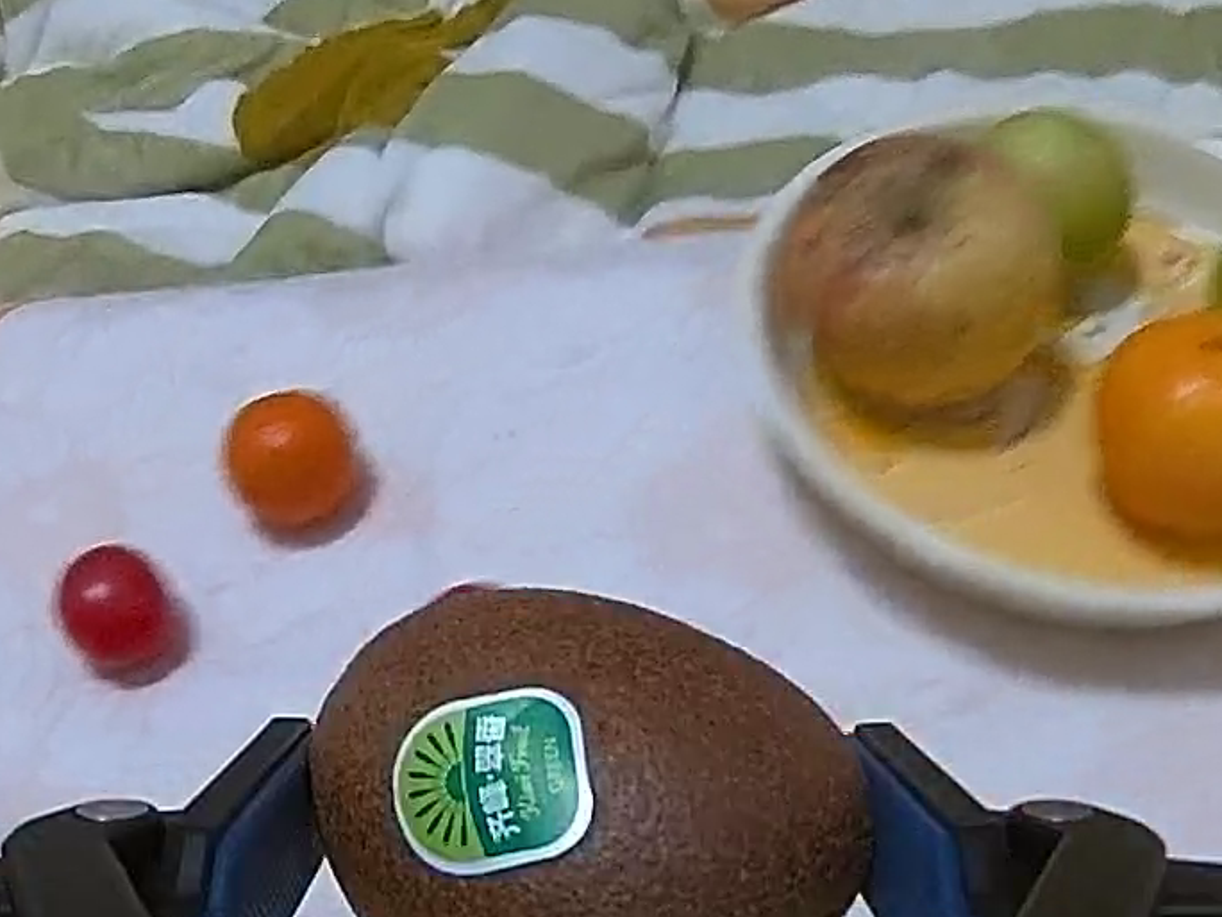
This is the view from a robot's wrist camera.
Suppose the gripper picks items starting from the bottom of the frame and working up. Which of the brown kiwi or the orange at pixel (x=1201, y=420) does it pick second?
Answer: the orange
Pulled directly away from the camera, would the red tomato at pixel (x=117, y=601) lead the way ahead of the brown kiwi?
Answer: yes
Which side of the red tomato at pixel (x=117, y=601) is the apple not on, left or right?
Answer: left
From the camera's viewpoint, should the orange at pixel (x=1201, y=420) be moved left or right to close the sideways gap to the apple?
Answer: left
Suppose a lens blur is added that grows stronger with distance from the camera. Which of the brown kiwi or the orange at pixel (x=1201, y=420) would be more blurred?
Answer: the orange
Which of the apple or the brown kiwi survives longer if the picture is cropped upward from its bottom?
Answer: the apple
